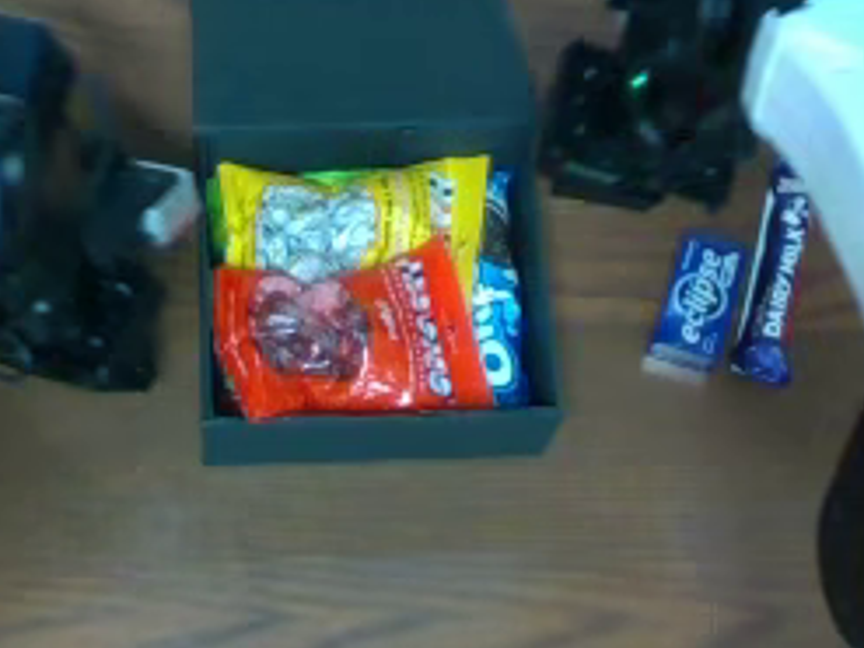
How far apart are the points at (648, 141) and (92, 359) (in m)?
0.296
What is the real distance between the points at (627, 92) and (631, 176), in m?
0.046
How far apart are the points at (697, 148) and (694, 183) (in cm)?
5.2
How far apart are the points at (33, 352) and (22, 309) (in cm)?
4.7
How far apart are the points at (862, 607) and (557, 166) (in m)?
0.322
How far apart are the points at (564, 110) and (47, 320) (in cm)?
28.2
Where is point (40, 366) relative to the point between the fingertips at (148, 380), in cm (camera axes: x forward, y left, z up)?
-8.1, 5.2, 0.5
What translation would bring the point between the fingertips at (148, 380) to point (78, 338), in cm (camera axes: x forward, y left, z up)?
-9.7, 3.0, 1.9
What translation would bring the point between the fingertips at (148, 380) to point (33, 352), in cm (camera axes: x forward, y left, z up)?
-8.7, 5.4, 1.2
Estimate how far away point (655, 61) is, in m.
0.769
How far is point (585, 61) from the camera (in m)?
0.816
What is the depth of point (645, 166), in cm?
80.4
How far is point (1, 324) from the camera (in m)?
0.799
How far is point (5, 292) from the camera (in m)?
0.771
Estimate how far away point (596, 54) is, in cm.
81.9
